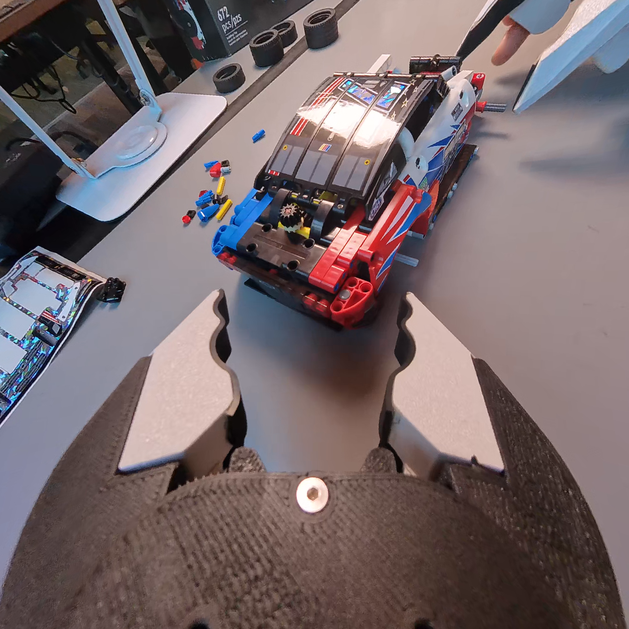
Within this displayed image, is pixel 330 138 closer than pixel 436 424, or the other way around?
pixel 436 424

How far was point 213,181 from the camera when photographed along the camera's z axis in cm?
28.1

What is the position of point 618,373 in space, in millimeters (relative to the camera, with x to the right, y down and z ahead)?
(148, 29, 128)

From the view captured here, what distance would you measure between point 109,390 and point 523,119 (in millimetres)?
386

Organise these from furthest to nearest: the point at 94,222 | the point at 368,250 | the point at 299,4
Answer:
1. the point at 299,4
2. the point at 94,222
3. the point at 368,250

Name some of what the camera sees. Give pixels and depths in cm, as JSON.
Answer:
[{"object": "lego car", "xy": [354, 177], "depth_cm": 14.1}, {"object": "grey table", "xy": [510, 306], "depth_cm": 15.4}]

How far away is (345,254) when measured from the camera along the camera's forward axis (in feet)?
0.46

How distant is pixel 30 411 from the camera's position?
20.9 cm

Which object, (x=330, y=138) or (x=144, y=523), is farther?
(x=330, y=138)

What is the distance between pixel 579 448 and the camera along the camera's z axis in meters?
0.12

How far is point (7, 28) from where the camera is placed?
0.91 metres

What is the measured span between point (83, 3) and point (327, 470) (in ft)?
6.10

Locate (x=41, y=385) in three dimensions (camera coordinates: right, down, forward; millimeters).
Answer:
(-226, 59, 218)

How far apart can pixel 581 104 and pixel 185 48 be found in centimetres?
213.5

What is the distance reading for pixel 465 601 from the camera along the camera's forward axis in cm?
3.9

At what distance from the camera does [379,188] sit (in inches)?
5.60

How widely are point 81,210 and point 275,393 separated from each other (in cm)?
34.3

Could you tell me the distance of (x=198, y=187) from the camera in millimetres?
283
